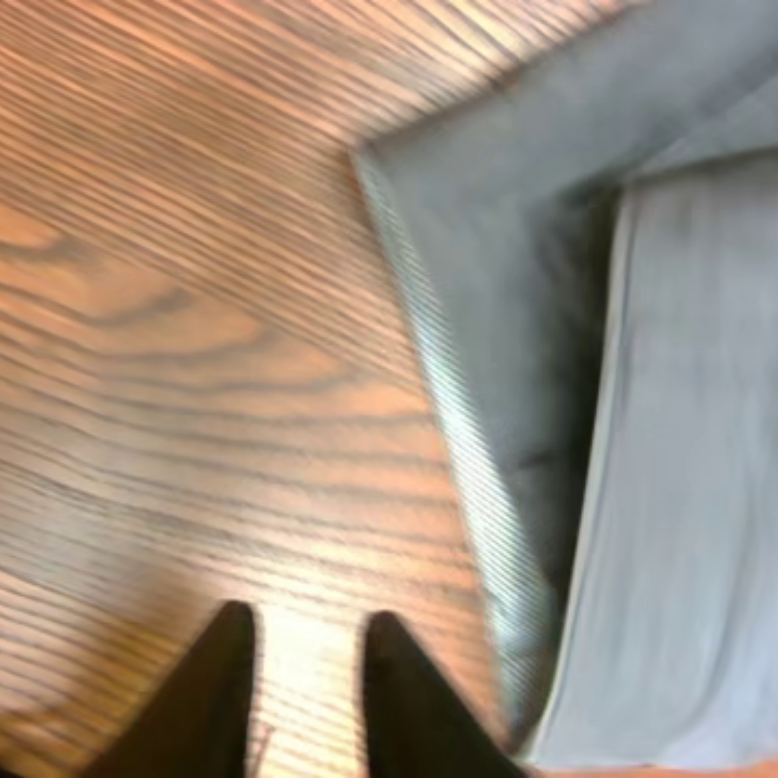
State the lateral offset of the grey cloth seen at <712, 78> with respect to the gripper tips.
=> 11.9 centimetres to the right
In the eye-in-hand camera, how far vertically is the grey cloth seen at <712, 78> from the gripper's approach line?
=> 6.4 centimetres up
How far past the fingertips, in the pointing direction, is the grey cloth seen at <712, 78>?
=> 15.6 centimetres
